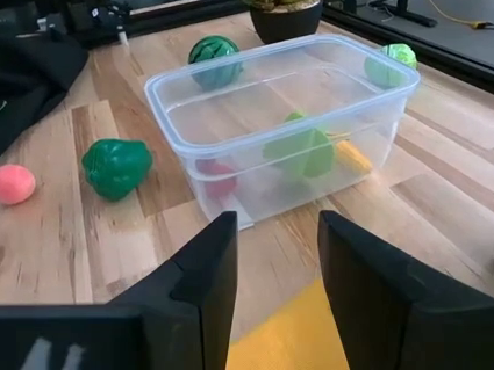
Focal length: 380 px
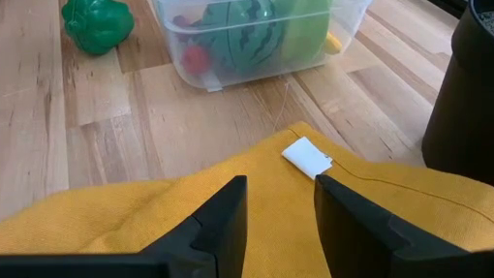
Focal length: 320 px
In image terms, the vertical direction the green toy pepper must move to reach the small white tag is down.
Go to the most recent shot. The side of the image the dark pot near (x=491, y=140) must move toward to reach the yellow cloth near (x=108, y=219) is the left.
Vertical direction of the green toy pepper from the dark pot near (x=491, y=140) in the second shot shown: up
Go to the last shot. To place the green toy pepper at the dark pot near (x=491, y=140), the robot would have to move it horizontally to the right in the image.
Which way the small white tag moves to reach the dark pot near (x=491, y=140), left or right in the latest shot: right.
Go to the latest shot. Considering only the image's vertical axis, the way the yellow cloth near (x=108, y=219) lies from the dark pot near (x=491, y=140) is down.
